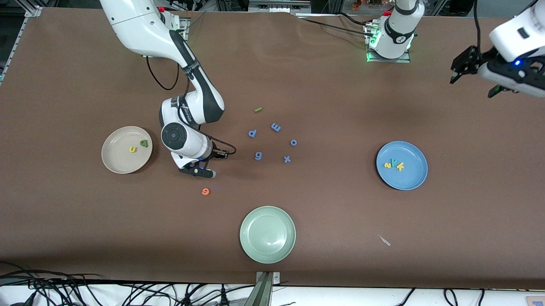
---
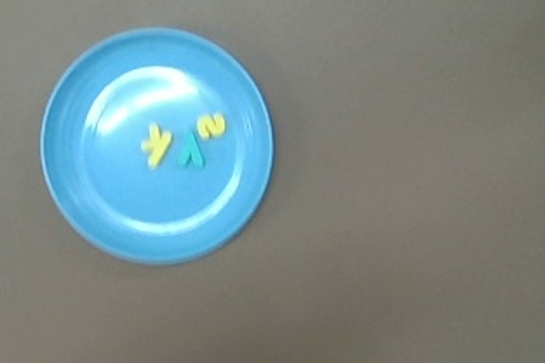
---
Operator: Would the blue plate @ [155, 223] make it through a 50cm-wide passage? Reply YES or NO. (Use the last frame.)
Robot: YES.
